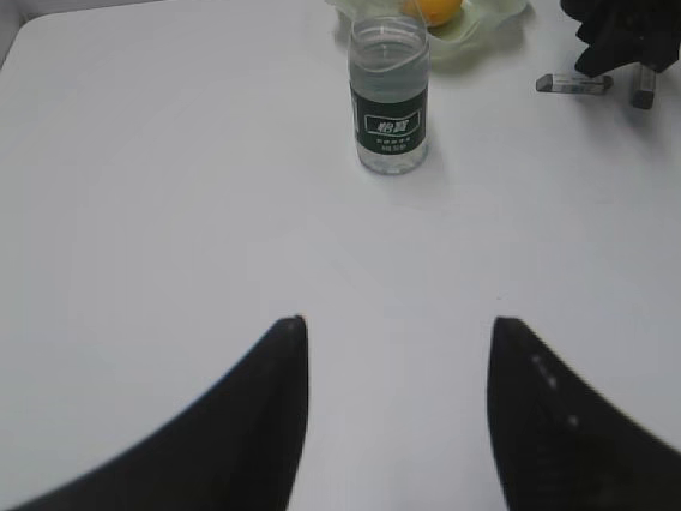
- Estimate depth: the bottle. In millimetres, please.
= 399
- how to center the jaws on the bottle? left or right, up or down, how much
In millimetres, please. Count right and up as positive.
= [0, 34]
